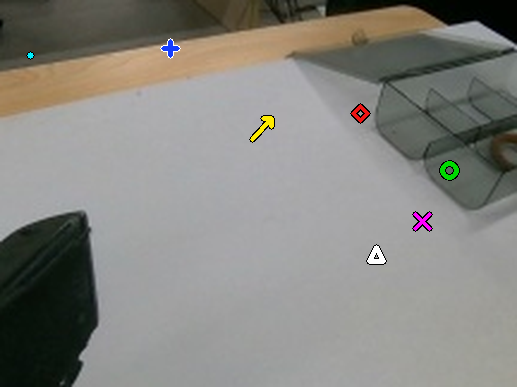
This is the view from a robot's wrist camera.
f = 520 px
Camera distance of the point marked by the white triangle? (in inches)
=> Approximately 13.0 in.
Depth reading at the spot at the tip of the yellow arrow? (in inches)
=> Approximately 16.7 in.
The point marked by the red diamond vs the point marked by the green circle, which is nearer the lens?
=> The point marked by the green circle.
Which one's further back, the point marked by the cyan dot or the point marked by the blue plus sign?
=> The point marked by the cyan dot.
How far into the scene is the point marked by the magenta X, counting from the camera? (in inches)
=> Approximately 14.1 in.
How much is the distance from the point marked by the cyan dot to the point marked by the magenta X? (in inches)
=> Approximately 58.1 in.
